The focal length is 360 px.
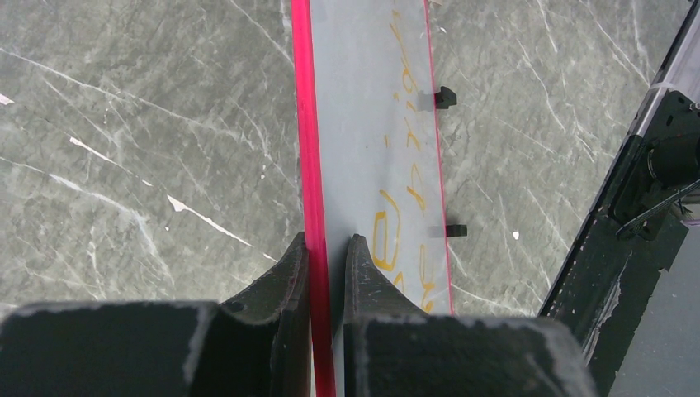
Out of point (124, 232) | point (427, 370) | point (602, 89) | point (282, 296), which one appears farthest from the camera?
point (602, 89)

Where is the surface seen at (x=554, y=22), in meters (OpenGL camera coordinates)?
(0.267, 0.231, -0.459)

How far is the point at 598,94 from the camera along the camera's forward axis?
1.519ft

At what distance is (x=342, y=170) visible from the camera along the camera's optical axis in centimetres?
14.3

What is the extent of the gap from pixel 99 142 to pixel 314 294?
0.36 m

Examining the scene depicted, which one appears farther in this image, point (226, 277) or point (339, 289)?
point (226, 277)

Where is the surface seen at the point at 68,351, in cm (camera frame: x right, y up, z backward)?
(-2.5, -1.3, -3.1)

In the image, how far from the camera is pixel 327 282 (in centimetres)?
11.9

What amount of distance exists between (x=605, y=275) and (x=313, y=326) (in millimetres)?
472

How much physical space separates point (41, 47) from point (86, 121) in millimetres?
87

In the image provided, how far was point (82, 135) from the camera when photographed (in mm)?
358

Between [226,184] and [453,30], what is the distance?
32.7 centimetres

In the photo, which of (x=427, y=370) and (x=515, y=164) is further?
(x=515, y=164)

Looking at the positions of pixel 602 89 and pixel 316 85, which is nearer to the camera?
pixel 316 85

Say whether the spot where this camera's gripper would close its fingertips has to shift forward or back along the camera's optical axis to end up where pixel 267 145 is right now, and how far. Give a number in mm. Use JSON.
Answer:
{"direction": "forward", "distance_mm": 239}

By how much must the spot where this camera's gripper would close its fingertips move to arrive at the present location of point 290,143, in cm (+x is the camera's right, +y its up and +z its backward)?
(-5.8, 8.0, -24.3)

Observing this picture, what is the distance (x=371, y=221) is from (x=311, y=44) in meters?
0.08

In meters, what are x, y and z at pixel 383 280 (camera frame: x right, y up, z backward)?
(0.009, -0.021, -0.093)

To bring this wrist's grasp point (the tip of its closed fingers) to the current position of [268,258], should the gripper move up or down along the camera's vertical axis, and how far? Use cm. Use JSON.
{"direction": "down", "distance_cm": 4.4}

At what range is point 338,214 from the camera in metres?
0.14

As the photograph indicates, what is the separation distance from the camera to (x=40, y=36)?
1.174ft

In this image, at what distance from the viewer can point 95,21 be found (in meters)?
0.37

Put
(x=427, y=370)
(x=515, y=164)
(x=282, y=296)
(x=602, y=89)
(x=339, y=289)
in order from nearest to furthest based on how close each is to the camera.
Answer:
(x=427, y=370) < (x=282, y=296) < (x=339, y=289) < (x=515, y=164) < (x=602, y=89)

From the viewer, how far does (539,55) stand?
452mm

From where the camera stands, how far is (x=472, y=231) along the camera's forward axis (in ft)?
1.38

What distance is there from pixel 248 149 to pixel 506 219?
0.31m

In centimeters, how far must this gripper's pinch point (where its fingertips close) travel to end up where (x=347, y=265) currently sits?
4.4
